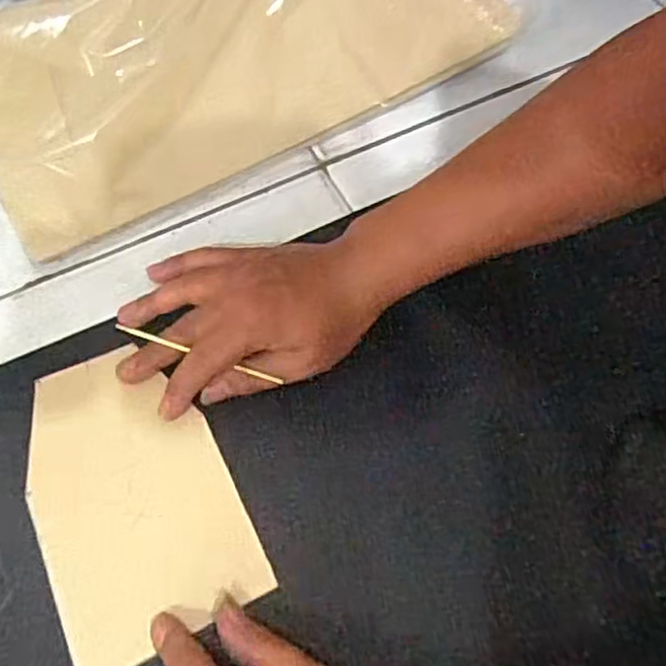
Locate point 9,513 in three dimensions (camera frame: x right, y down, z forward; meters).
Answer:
(-0.184, 0.097, 0.394)

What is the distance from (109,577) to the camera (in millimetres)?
394

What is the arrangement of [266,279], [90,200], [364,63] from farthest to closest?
1. [364,63]
2. [90,200]
3. [266,279]

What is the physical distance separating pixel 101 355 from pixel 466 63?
0.378 meters

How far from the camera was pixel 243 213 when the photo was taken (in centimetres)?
48.6

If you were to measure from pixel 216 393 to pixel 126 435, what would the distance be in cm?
5.9

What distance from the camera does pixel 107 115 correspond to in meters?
0.488

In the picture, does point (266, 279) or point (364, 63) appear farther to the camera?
point (364, 63)

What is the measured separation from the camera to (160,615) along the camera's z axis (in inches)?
15.29

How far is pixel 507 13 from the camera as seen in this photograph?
56.5 centimetres

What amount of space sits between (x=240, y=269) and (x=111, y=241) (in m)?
0.104

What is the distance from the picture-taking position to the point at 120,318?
0.434 metres

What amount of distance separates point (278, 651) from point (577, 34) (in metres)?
0.570

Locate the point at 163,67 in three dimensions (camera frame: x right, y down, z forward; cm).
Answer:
(-13.5, -21.4, 50.6)

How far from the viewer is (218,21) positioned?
1.711 feet

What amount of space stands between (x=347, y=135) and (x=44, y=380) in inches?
11.31

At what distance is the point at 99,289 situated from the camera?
44.3cm

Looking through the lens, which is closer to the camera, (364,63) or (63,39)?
(63,39)

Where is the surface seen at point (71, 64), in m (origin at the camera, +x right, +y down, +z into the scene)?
(-0.202, -0.208, 0.478)

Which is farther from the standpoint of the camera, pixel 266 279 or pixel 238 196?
pixel 238 196

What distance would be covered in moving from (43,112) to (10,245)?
0.355 ft

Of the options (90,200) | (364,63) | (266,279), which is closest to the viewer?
(266,279)

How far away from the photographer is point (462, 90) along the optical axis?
22.14 inches
